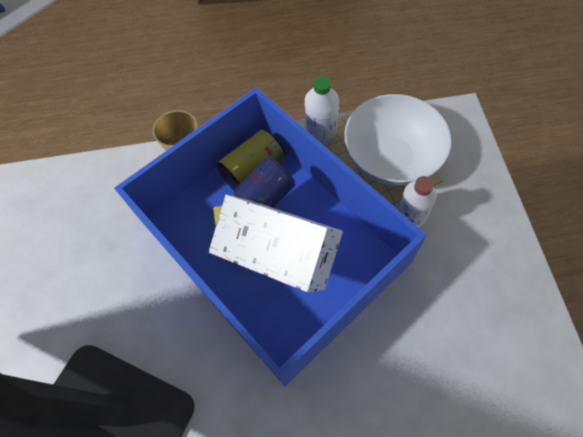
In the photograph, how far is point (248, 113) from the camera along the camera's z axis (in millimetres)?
850

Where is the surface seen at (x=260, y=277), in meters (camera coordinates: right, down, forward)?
(-0.053, 0.102, 0.796)

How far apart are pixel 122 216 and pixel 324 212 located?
0.37 m

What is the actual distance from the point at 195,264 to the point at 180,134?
270mm

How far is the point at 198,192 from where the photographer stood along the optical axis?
2.875ft

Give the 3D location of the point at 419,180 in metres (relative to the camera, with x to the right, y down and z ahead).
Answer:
(0.207, -0.061, 0.735)

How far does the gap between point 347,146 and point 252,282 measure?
0.30m

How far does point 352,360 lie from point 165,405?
29.6 centimetres

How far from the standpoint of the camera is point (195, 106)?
6.499 ft

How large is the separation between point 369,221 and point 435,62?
1.50m

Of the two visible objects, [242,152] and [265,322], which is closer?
[265,322]

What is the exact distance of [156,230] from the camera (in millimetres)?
716

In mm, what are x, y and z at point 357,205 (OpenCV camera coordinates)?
(116, -22, 797)

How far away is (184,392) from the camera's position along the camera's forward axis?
28.22 inches

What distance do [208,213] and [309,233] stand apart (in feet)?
0.97

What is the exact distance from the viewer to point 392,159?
2.896 ft

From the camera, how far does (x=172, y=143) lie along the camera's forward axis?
0.92 meters

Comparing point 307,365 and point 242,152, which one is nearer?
point 307,365

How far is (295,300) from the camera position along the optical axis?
775mm

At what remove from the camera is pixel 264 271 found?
2.119ft
